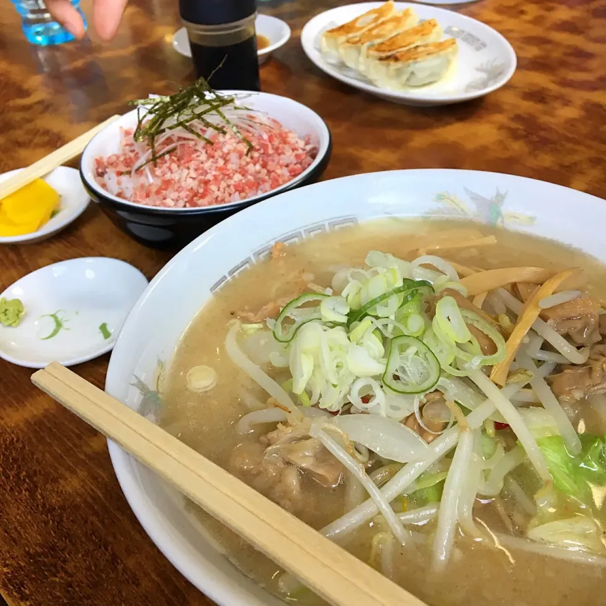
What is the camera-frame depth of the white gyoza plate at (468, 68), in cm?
55.1
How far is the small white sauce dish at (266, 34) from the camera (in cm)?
61.1
